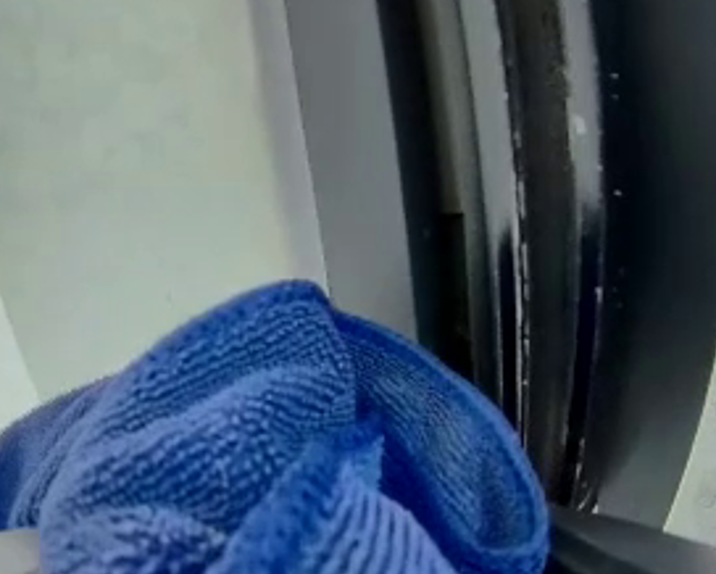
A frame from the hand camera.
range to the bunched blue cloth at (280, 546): 5.3 cm
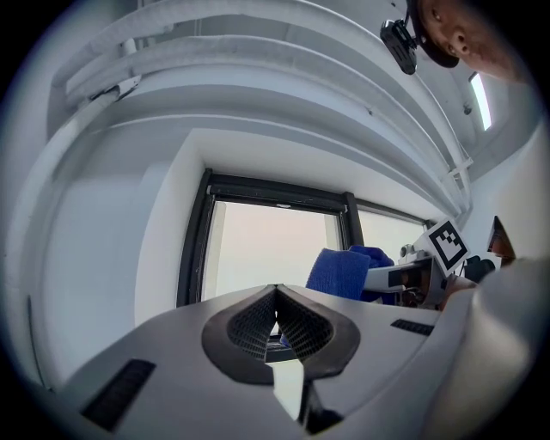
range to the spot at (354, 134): 60.4 cm
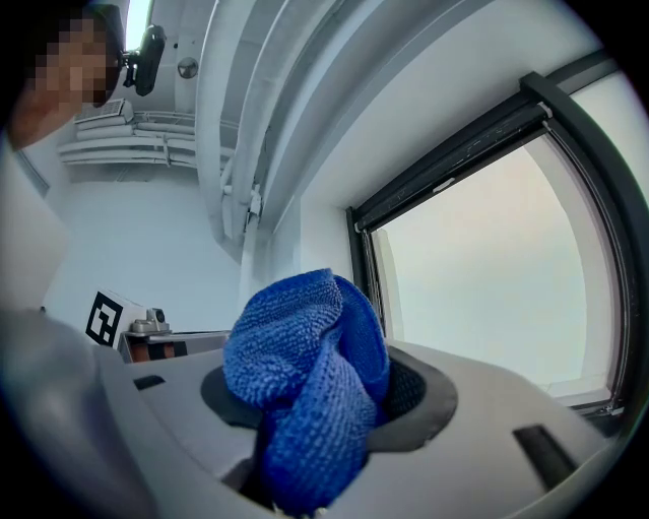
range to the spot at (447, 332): 41.0 cm
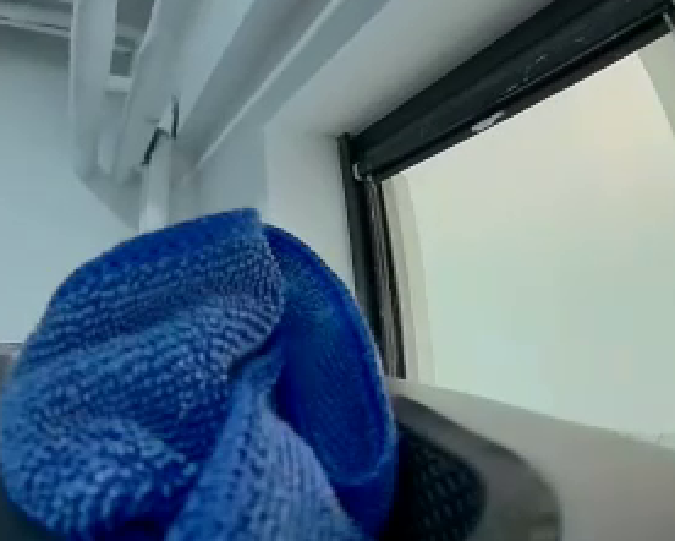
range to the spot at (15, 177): 135.1 cm
